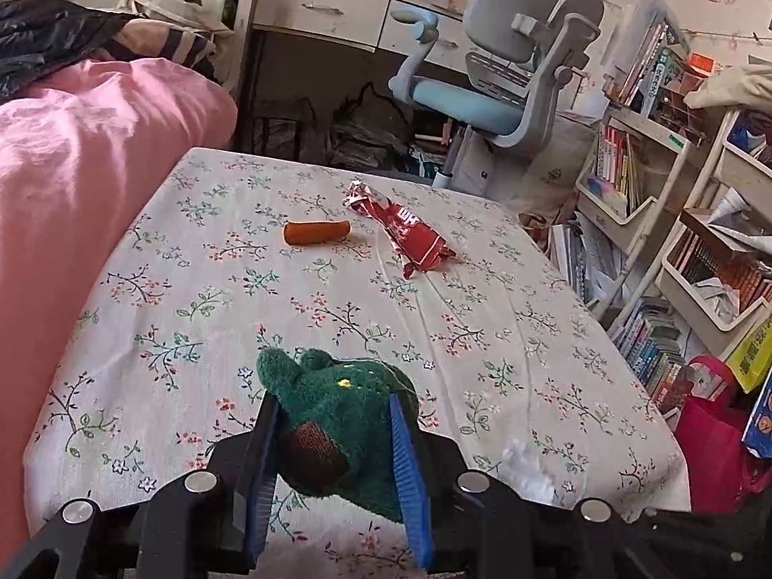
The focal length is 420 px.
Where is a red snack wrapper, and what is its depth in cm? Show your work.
Location: (405, 228)
Endpoints: (359, 180), (433, 268)
Span in the image = √((433 - 359)² + (268 - 180)²) = 115 px
True span ≈ 12.6 cm
Distance from the camera = focal length · true span / span in the image = 420 · 12.6 / 115 = 46.0 cm
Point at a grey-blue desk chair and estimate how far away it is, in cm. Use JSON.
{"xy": [503, 83], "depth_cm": 84.0}
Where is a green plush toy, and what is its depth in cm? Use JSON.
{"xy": [341, 427], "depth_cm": 10.7}
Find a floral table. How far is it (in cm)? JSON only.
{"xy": [213, 333], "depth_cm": 27.8}
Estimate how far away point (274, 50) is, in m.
1.552
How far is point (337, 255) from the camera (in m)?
0.398
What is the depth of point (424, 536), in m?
0.066
